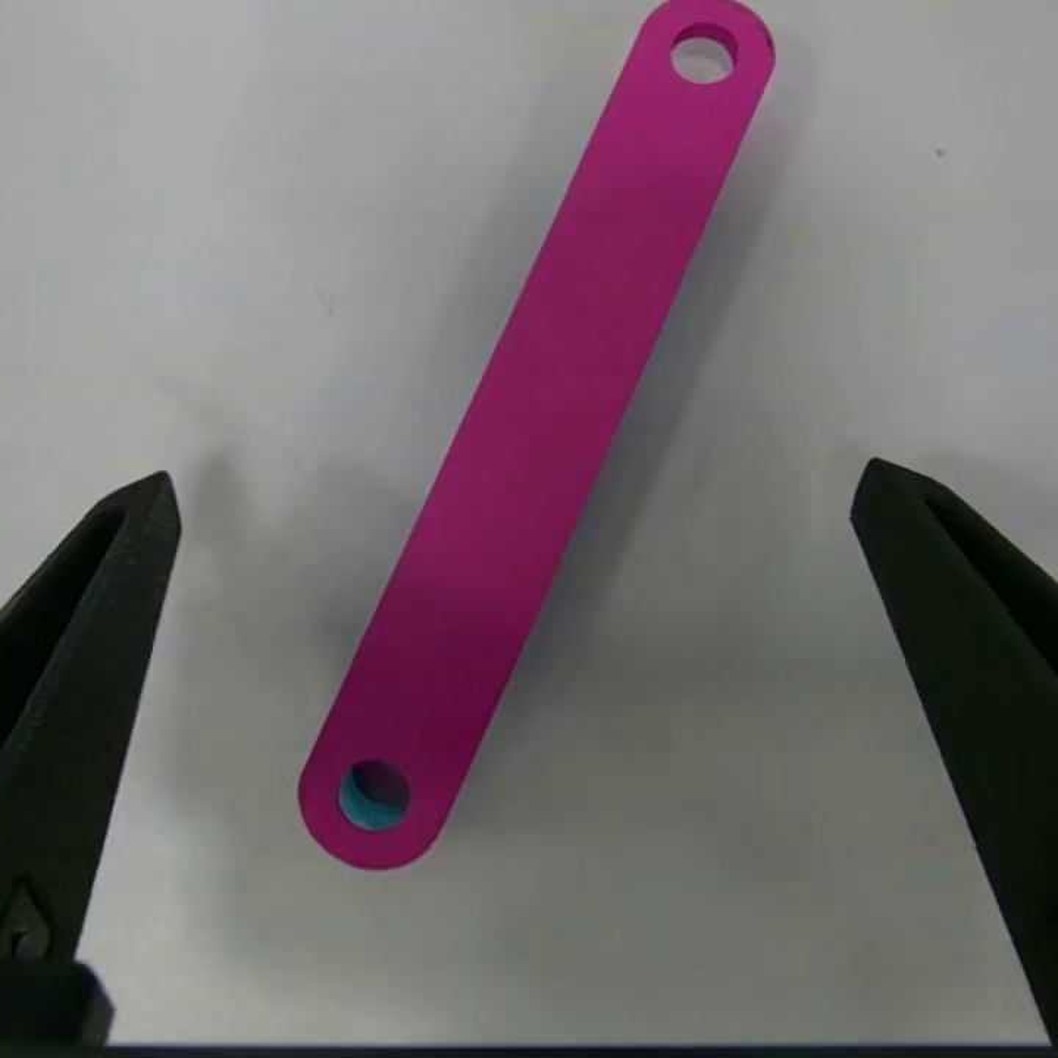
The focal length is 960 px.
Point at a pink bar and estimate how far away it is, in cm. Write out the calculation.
Location: (470, 582)
Edges: (472, 401), (603, 460)
Size in pixels = √((603 − 472)² + (460 − 401)²) = 144 px
Physical size ≈ 2.0 cm
Distance from the camera = focal length × physical size ÷ size in pixels = 960 × 2.0 ÷ 144 = 13.3 cm
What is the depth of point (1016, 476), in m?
0.139
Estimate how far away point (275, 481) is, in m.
0.146
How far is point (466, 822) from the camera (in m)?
0.137
